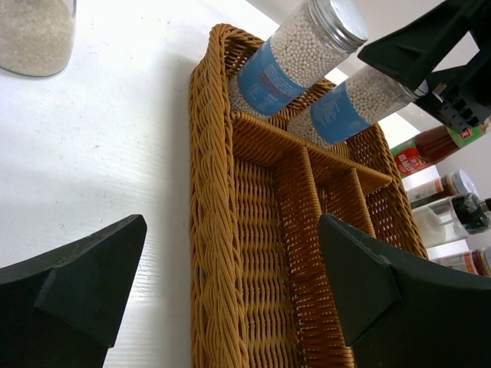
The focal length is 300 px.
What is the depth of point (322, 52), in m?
0.241
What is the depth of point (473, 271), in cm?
43.4
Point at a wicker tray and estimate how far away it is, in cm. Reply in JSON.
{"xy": [263, 183], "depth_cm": 31.8}
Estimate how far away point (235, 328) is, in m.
0.170
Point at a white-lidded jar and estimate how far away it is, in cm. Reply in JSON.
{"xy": [324, 31], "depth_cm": 22.7}
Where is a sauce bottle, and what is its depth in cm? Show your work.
Position in the image: (433, 145)
Opposite edges: (437, 127), (449, 155)
Size in the image = sqrt((449 - 437)**2 + (155 - 127)**2) = 30 px
Actual size ~ 4.3 cm
Distance = focal length * actual size / size in the image = 300 * 4.3 / 30 = 43.0 cm
